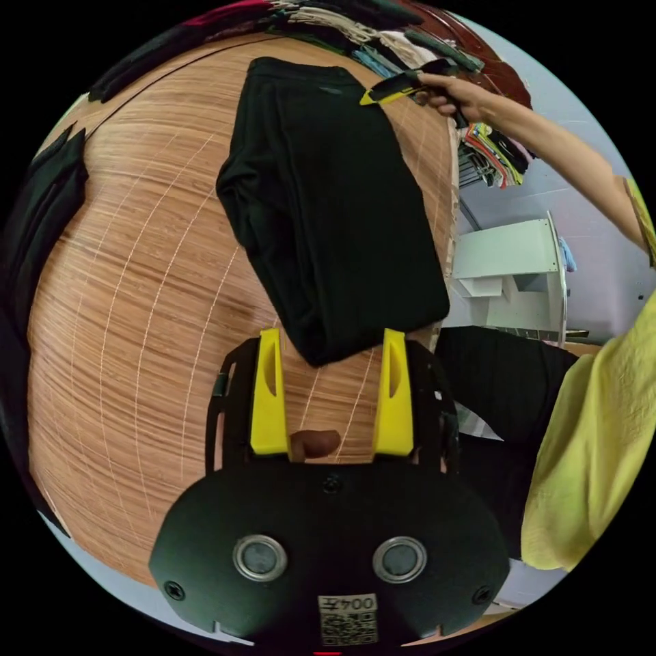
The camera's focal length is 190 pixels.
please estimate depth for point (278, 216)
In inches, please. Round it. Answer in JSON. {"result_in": 7}
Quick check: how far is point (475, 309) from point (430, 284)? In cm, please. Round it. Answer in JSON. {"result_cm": 171}
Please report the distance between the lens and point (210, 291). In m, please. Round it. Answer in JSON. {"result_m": 0.17}
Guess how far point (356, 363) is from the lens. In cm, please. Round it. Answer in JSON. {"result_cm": 25}
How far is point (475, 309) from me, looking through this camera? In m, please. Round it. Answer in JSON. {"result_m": 1.49}
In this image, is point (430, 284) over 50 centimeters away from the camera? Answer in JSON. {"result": false}
